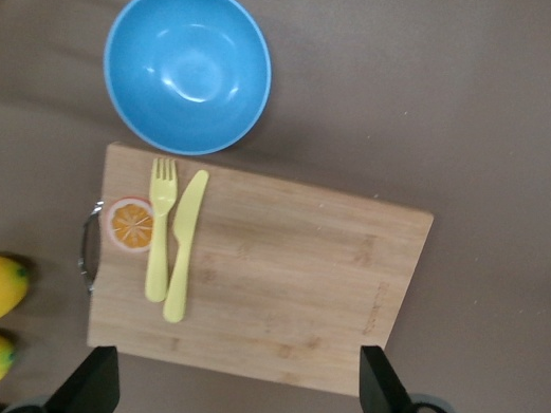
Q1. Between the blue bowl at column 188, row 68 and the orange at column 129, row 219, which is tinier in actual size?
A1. The orange

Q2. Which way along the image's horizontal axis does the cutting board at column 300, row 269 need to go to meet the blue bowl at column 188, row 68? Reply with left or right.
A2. Left

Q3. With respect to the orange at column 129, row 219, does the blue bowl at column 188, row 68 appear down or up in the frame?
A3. Up

